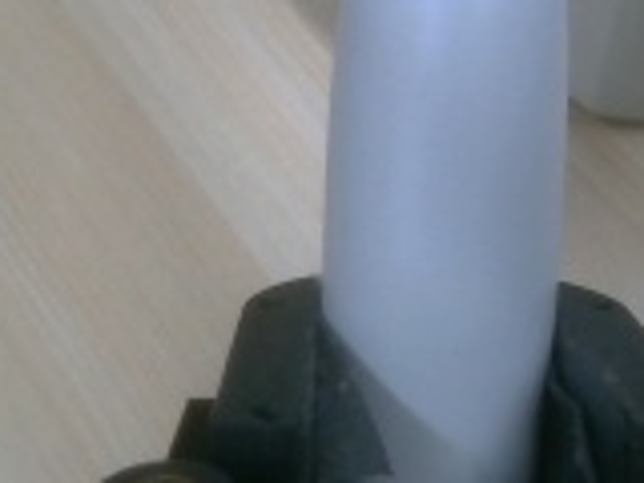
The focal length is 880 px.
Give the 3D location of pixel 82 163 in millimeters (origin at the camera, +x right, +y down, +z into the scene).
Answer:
(-61, -20, 228)

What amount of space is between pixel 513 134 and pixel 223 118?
0.496 feet

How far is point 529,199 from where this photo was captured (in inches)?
3.42

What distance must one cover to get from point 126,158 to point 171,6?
1.90 inches

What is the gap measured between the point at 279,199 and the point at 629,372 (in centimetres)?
14.5

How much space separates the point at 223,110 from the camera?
9.06 inches

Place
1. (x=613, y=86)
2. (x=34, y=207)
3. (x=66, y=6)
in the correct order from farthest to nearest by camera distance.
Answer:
1. (x=66, y=6)
2. (x=34, y=207)
3. (x=613, y=86)

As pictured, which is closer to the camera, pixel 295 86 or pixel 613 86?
pixel 613 86

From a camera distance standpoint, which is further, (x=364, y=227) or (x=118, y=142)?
(x=118, y=142)

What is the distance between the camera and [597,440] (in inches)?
3.11

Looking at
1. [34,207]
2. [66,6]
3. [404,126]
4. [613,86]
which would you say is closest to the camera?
[404,126]

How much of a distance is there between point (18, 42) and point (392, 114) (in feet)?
0.616

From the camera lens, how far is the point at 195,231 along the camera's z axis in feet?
0.709

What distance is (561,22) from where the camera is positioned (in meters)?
0.090

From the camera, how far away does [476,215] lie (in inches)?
3.36

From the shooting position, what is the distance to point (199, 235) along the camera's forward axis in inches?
8.49

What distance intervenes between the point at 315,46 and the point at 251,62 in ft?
0.058

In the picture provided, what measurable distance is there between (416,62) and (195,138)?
148 mm

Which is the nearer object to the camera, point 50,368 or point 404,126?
point 404,126

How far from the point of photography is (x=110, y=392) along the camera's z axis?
201 millimetres

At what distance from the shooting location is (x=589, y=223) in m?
0.207

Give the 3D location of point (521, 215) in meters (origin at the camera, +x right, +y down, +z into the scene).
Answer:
(0.020, -0.003, 0.087)

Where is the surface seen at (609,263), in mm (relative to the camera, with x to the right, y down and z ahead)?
(67, 5, 203)
